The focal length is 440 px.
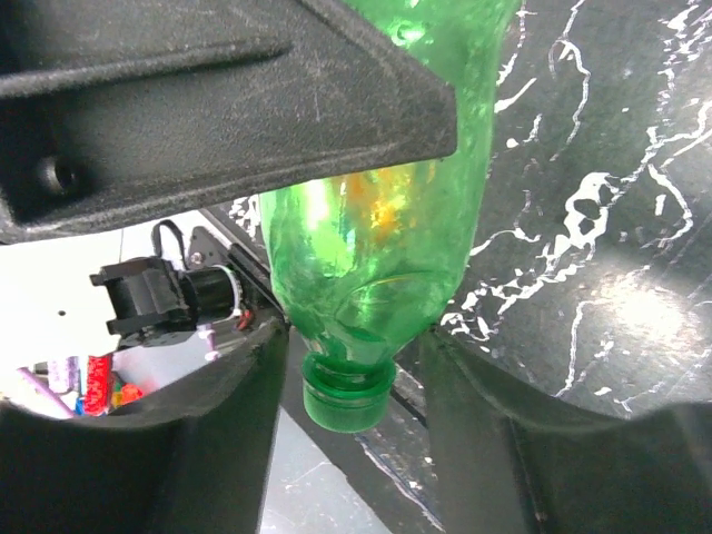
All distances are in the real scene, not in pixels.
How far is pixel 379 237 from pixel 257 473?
6.2 cm

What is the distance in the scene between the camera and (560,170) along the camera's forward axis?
0.859ft

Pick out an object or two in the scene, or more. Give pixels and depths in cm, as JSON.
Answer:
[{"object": "green bottle", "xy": [378, 256], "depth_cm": 10.6}]

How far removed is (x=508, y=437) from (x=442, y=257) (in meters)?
0.058

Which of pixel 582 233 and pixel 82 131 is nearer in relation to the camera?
pixel 82 131

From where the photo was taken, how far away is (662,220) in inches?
9.13

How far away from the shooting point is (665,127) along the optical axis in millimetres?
225

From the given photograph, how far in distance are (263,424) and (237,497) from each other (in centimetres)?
2.4

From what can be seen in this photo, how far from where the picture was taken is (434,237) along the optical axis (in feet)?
0.354

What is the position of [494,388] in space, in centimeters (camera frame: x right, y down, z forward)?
(2.7, 2.3, 8.7)

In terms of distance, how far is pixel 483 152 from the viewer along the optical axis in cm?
10.6

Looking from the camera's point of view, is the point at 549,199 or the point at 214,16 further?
the point at 549,199

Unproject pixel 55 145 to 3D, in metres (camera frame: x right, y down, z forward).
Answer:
(-0.053, -0.022, 0.076)

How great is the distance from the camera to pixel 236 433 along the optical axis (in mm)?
83

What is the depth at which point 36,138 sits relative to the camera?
0.072 meters

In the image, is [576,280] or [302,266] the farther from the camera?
[576,280]

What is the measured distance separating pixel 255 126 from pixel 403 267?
0.163 feet

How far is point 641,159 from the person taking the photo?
0.234 metres
